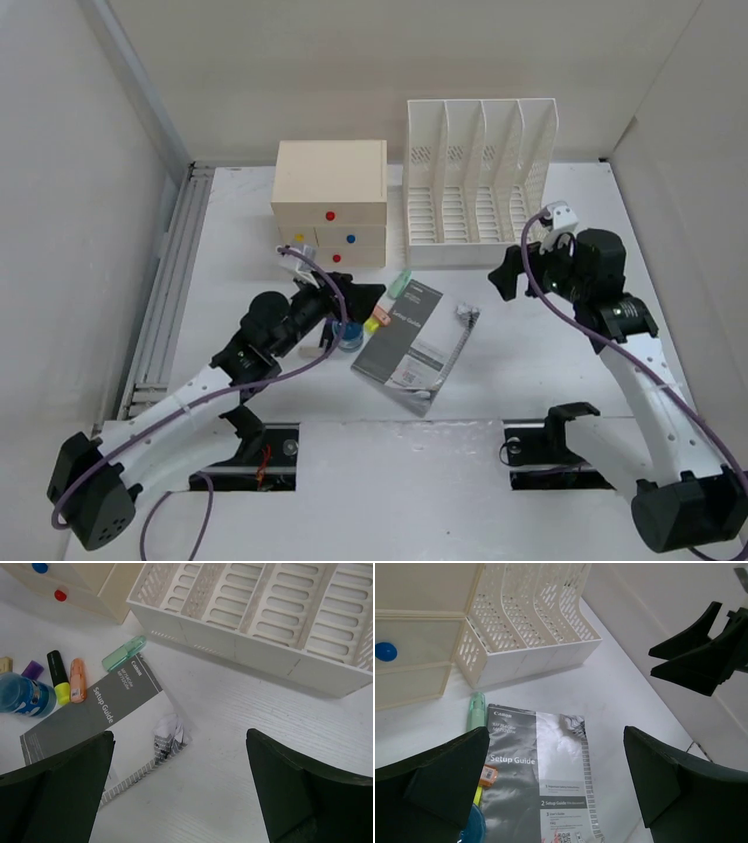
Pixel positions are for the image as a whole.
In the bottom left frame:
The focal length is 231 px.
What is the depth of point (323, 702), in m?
0.327
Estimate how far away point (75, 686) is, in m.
0.388
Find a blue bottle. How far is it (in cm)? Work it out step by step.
Position in the image: (26, 696)
Endpoints: (24, 714), (29, 678)
Span in pixels = √((29 − 24)² + (714 − 678)²) = 36 px
True span ≈ 5.8 cm
Depth = focal length × true span ÷ span in pixels = 231 × 5.8 ÷ 36 = 37.2 cm
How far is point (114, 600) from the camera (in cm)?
37.0
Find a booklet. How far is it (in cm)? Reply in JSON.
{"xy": [137, 744], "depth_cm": 36.4}
